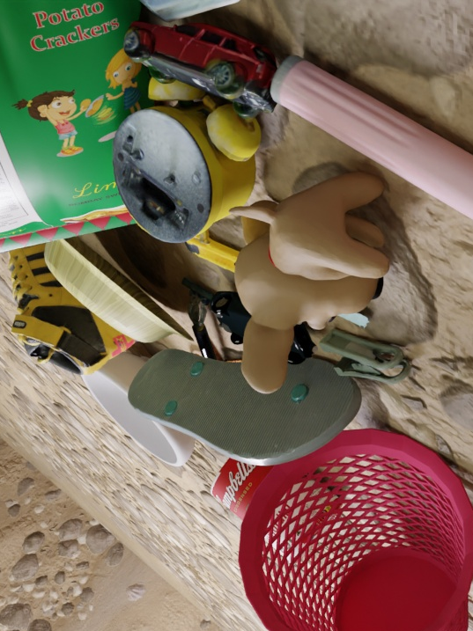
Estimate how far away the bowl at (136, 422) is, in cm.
99.7
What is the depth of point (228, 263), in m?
0.60
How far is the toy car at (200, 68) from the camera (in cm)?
43.5
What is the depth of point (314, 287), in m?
0.42
